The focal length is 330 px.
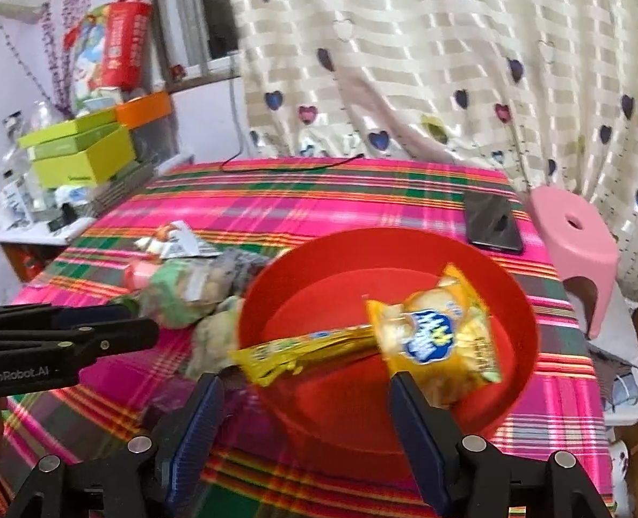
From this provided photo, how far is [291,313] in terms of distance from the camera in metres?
0.287

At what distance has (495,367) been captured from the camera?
18.9 centimetres

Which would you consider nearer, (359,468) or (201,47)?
(359,468)

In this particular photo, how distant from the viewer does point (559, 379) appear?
0.202 metres

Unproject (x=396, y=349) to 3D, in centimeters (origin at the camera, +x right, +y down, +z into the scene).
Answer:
(4.9, 5.6, 19.9)

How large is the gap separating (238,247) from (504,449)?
35.7 cm

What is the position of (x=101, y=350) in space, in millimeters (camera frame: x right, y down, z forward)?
(-115, 46, 142)

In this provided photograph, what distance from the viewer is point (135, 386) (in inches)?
9.36

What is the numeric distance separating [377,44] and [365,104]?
0.139 m

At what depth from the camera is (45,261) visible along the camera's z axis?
0.922 metres

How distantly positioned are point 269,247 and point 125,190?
516 mm

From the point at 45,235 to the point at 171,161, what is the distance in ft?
1.380

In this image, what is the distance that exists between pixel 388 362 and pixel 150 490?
16.4 centimetres

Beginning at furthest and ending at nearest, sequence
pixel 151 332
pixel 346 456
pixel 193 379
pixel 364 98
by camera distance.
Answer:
pixel 364 98 > pixel 193 379 > pixel 151 332 > pixel 346 456

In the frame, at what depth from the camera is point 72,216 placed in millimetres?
600

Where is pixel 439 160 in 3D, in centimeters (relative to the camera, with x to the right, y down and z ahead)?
(25.0, -20.9, 63.7)

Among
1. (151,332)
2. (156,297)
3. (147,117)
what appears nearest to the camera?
(151,332)

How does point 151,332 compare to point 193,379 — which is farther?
point 193,379

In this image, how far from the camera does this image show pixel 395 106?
598 mm

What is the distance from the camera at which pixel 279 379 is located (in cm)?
22.1

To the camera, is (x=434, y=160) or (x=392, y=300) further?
(x=434, y=160)

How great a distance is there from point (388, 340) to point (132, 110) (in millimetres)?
838

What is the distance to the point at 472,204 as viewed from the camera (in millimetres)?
440
